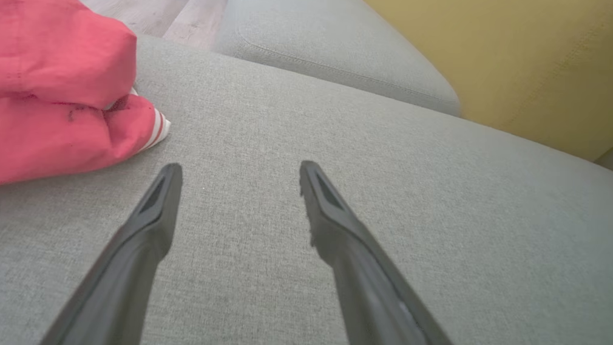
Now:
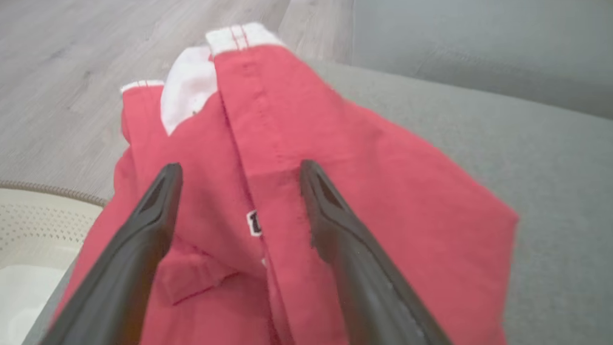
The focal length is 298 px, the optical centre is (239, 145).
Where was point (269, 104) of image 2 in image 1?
out of view
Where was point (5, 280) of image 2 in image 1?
out of view
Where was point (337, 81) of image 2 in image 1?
[143, 39]
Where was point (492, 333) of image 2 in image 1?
[98, 71]
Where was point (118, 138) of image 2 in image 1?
out of view
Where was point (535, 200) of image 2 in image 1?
[238, 97]
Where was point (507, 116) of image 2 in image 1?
[253, 67]
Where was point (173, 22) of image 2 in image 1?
hidden
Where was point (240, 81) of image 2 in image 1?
out of view
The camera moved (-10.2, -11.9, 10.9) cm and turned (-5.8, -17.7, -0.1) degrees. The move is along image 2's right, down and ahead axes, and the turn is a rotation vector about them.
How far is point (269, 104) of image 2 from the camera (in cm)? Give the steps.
Match in image 1: out of view, so can't triangulate
Depth ~ 11.4 cm
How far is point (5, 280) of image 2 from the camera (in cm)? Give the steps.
Match in image 1: out of view, so can't triangulate
Depth ~ 48.9 cm
